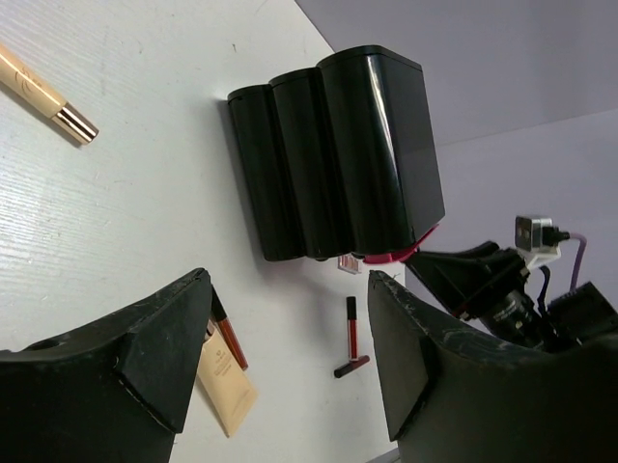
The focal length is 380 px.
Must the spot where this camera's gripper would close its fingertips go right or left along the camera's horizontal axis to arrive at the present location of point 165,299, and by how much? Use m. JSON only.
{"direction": "left", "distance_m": 0.034}

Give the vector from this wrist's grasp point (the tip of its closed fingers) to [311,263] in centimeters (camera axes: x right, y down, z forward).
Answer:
(1.9, 2.5, 40.3)

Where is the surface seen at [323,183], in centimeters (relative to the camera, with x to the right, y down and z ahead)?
(2.2, -5.1, 37.6)

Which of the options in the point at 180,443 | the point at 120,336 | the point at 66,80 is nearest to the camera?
the point at 120,336

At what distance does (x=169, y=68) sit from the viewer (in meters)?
0.372

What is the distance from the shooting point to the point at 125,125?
32.7 centimetres

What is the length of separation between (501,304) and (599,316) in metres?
0.097

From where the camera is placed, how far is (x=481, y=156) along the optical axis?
90.5 cm

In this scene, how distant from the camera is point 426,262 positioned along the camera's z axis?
16.83 inches

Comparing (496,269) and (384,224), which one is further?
(496,269)

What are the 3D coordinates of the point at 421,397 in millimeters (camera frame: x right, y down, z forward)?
(26, 35, 81)

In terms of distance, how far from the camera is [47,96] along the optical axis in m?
0.261

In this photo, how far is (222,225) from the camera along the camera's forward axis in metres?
0.412

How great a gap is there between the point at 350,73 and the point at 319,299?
32.9cm

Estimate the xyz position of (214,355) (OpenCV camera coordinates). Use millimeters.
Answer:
(-80, 111, 348)

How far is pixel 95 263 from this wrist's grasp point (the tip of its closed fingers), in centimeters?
21.4

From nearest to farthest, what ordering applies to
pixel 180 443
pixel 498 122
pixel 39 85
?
pixel 39 85
pixel 180 443
pixel 498 122

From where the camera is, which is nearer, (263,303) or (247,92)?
(247,92)

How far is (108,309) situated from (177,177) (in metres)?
0.138

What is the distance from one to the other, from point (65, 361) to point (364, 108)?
320 millimetres

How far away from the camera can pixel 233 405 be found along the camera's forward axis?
38.5cm

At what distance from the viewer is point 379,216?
1.154 feet

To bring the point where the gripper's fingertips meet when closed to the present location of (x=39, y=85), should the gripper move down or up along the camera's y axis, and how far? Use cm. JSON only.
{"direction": "up", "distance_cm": 12.0}

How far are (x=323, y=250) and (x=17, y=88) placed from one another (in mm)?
281

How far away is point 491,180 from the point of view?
87.9 centimetres

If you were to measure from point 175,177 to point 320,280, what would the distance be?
28.1cm
